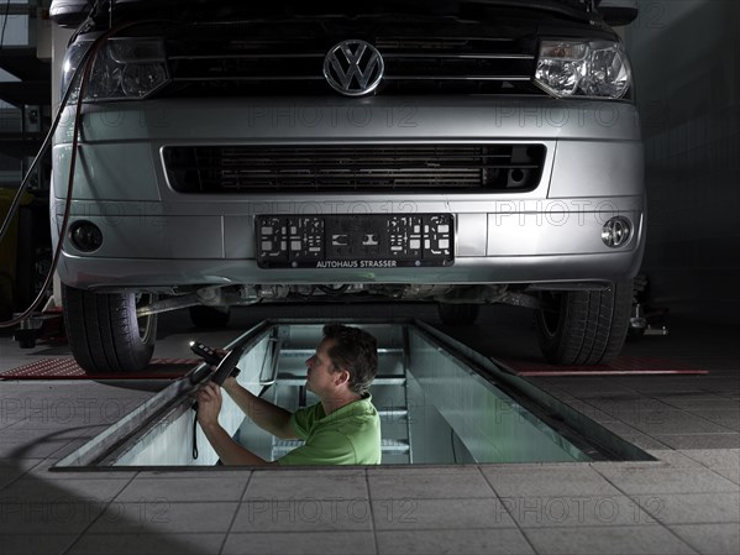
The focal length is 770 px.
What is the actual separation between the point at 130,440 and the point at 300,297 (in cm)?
117

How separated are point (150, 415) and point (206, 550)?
136 cm

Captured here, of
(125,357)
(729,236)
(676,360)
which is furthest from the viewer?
(729,236)

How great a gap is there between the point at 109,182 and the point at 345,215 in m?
0.71

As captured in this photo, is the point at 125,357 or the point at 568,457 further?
the point at 125,357

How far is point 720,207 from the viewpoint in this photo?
6.55 m

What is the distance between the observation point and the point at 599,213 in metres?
2.33

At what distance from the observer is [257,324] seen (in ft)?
19.7

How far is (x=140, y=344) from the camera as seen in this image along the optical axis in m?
3.29

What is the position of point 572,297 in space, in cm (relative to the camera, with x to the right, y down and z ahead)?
(84, 8, 320)

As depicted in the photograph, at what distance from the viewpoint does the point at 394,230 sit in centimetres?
225

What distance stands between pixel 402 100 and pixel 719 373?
220 centimetres

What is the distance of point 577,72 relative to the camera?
2362mm

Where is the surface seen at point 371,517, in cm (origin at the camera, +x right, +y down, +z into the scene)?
(0, 50, 160)

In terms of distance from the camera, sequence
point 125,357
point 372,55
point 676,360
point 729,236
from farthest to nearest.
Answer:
point 729,236 → point 676,360 → point 125,357 → point 372,55

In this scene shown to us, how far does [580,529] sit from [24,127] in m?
9.18

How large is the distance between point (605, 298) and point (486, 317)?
424 centimetres

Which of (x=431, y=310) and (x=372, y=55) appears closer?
(x=372, y=55)

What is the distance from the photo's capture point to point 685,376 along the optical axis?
3.41 m

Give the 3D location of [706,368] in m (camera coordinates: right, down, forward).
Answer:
(1.61, 0.44, 3.69)

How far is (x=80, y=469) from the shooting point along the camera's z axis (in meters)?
1.96

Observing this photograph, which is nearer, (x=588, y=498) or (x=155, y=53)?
(x=588, y=498)

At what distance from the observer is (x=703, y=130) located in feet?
22.6
